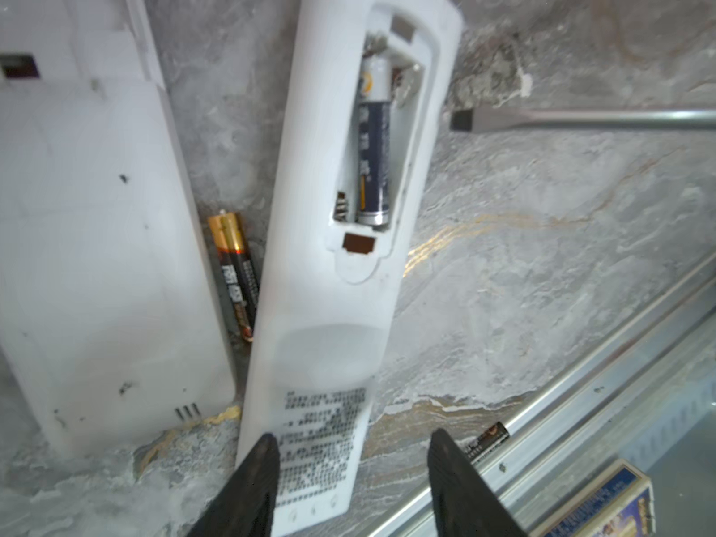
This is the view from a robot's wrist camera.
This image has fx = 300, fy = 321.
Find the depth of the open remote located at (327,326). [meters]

0.095 m

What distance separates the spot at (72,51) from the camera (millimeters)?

72 mm

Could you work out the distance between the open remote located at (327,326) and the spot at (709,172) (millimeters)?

239 mm

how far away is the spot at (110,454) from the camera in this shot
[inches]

4.1 in

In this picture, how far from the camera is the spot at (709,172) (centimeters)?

18.0 cm

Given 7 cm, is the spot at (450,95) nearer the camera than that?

no

